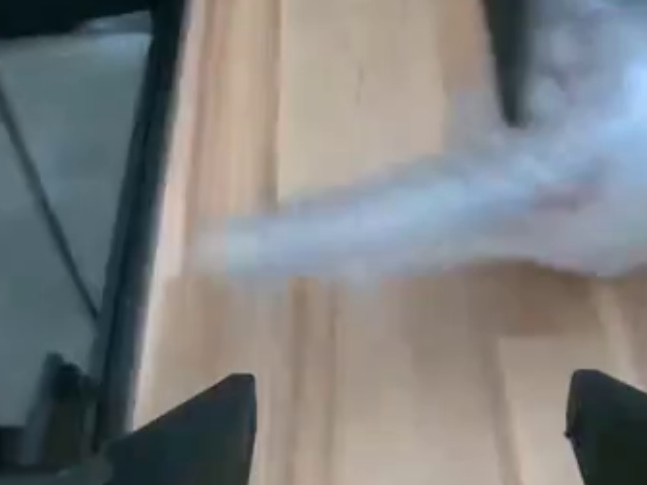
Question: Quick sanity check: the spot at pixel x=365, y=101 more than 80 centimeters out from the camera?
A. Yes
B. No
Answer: B

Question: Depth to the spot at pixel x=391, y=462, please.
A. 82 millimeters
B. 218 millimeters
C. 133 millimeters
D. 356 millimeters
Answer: B

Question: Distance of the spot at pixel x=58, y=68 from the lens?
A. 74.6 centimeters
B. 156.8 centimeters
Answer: B

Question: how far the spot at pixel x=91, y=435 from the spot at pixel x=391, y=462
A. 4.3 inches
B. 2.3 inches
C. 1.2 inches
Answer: A

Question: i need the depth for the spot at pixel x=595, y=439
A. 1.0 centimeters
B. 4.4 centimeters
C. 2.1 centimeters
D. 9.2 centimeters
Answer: D

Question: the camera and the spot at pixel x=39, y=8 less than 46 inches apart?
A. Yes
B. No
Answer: B

